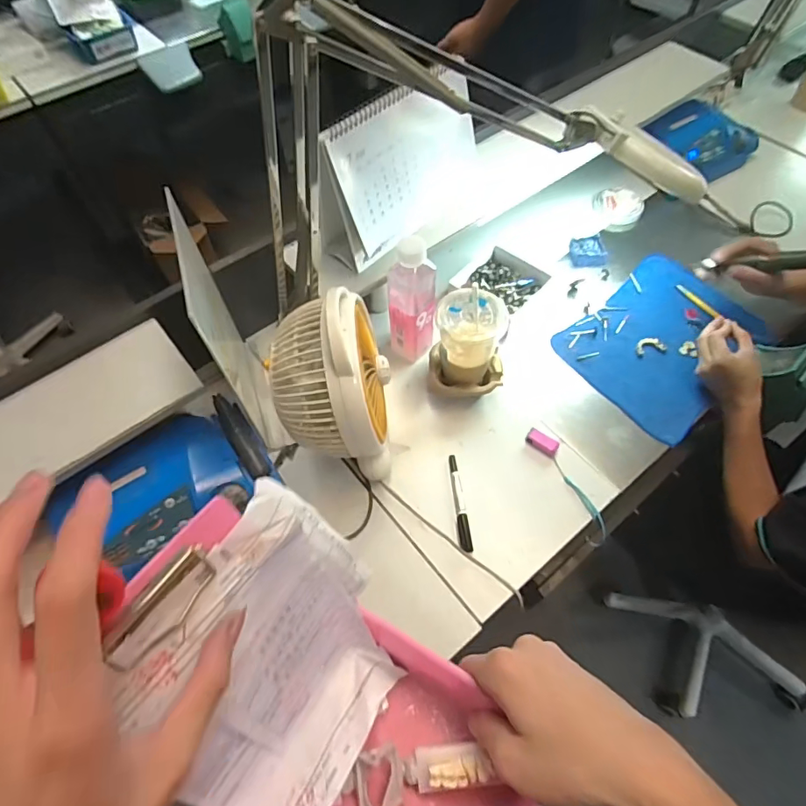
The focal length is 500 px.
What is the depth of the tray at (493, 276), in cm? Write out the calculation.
Edge pixels: (448, 287), (550, 275)
Physical span ≈ 17.8 cm
Span in pixels = √((550 - 448)² + (287 - 275)²) = 103 px
Depth = focal length × physical span / span in pixels = 500 × 17.8 / 103 = 86.4 cm
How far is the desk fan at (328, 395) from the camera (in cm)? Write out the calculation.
Edge pixels: (337, 287), (339, 458)
Physical span ≈ 22.2 cm
Span in pixels = √((339 - 337)² + (458 - 287)²) = 171 px
Depth = focal length × physical span / span in pixels = 500 × 22.2 / 171 = 64.9 cm
